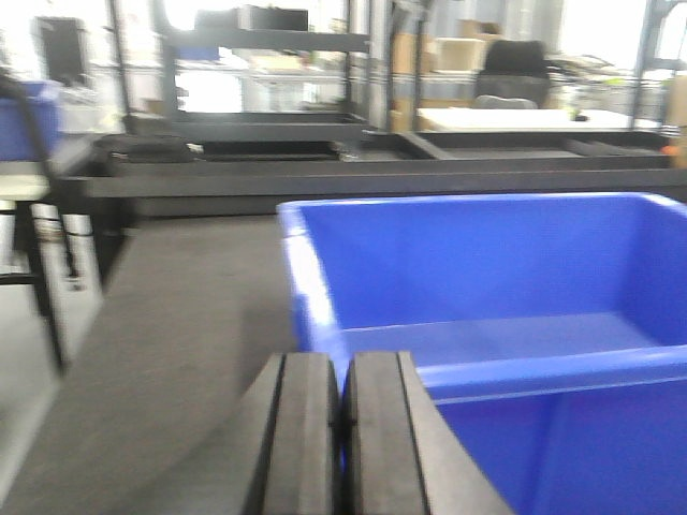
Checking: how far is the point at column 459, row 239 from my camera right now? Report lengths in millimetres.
623
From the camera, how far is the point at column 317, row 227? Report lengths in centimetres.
59.7
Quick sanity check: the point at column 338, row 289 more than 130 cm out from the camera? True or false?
False.
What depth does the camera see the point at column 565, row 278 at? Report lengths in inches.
25.7
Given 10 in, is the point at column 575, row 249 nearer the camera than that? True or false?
False.
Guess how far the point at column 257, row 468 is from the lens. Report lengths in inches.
3.0
